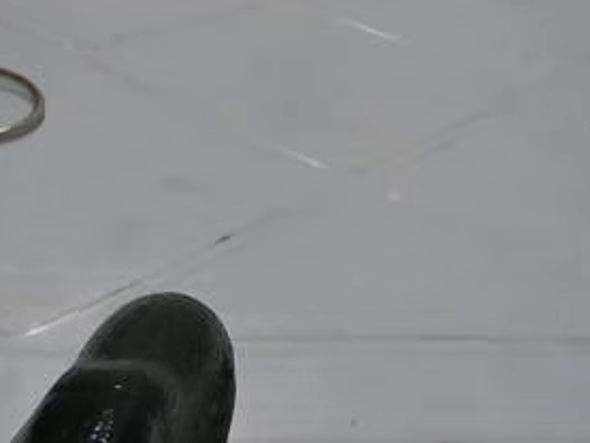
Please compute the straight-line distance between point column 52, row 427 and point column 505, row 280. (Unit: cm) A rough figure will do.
17
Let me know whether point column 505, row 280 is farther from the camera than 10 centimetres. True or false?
True.
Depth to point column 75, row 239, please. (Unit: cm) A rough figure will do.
21
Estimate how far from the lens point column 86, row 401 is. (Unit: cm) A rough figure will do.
7
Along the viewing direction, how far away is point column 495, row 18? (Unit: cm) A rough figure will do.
41
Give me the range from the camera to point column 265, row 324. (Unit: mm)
195
